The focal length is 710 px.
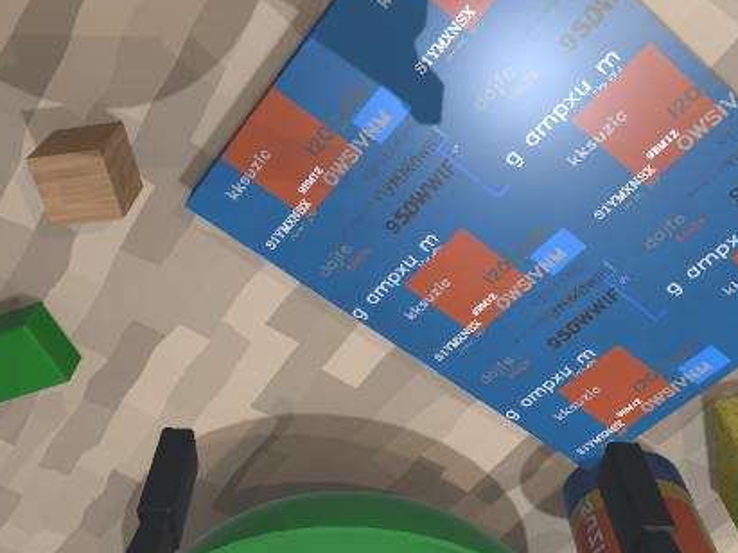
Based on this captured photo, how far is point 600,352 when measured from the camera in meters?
0.258

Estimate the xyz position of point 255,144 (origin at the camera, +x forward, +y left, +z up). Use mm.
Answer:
(214, 35, 40)

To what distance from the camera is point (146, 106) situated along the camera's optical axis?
0.220 m

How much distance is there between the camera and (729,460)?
0.922ft

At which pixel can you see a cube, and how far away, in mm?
[87,175], 208 mm

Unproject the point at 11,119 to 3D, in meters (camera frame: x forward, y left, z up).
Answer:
(0.222, 0.116, 0.051)

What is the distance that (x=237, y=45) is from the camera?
0.691ft

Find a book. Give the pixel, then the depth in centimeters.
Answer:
(530, 176), 22.0 centimeters

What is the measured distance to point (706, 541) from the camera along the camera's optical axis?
0.890ft

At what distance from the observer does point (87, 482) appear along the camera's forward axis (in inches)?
12.41

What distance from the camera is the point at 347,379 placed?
28.2 centimetres

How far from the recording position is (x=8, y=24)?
206mm
